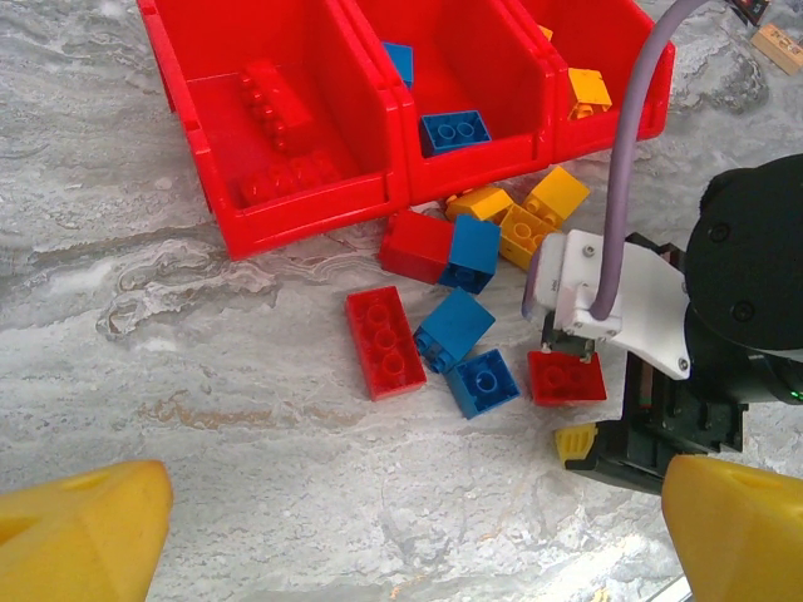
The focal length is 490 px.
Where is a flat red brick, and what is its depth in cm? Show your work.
Location: (388, 340)
Opposite edges: (368, 290), (399, 393)
Apparent size = sqrt((399 - 368)^2 + (393 - 290)^2) = 108 px
True size ≈ 6.6 cm
Distance from the camera = focal length * true size / apparent size = 490 * 6.6 / 108 = 29.9 cm
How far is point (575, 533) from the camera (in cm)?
29.2
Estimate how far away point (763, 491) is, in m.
0.07
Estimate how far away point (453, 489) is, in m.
0.29
